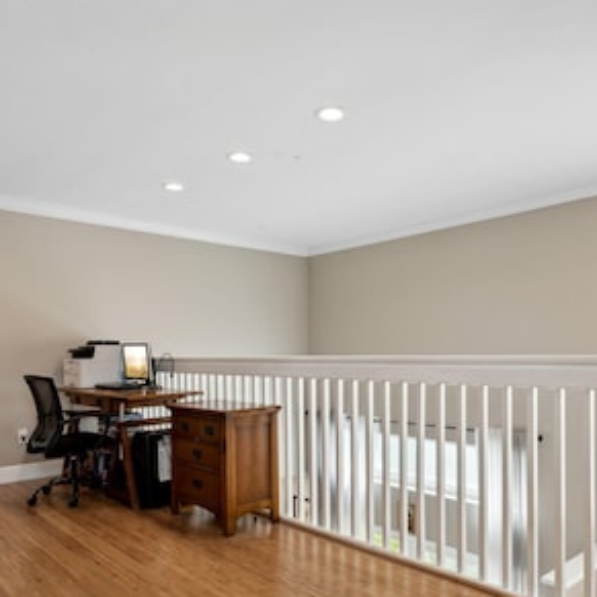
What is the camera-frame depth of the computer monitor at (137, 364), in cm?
456.6
